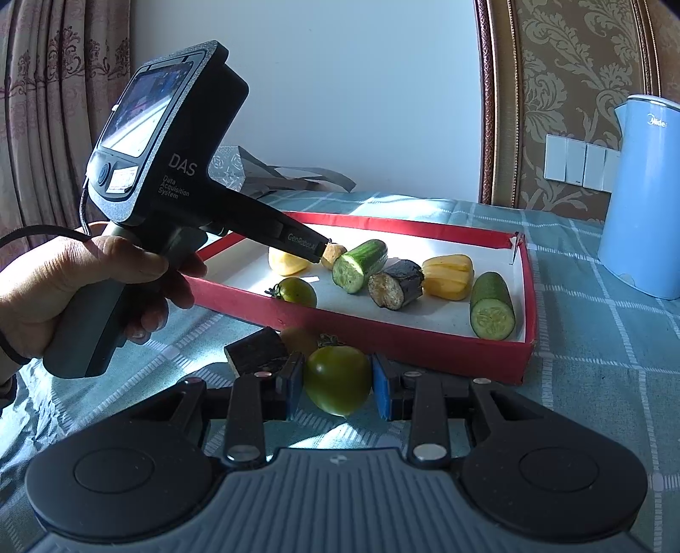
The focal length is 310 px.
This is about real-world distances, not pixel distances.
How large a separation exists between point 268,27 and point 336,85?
29.2cm

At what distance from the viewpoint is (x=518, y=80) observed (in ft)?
1.41

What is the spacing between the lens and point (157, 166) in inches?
4.61

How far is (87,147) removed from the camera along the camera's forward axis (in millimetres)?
782

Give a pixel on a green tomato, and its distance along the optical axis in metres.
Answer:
(338, 379), 0.125 metres

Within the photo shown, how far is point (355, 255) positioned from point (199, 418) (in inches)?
8.61

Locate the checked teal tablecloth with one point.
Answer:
[595,340]

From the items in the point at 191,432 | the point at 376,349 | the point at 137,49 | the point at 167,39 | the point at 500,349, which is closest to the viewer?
the point at 191,432

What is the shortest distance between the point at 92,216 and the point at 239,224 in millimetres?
1098

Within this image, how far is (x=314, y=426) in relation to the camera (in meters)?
0.17

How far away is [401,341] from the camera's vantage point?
7.45 inches

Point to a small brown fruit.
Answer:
[334,254]

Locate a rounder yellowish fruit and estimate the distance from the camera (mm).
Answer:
[298,338], 201 mm

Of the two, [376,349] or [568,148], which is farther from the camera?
[568,148]

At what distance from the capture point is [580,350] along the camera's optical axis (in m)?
0.19

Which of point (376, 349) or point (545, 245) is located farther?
point (545, 245)

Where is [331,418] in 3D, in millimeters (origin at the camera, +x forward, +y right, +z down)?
(171, -3, 77)

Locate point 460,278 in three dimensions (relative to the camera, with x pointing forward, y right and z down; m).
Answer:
(0.256, 0.105, -0.003)

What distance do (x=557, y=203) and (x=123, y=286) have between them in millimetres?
682

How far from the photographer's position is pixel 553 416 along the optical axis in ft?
0.20

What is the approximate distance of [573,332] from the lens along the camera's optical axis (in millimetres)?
208
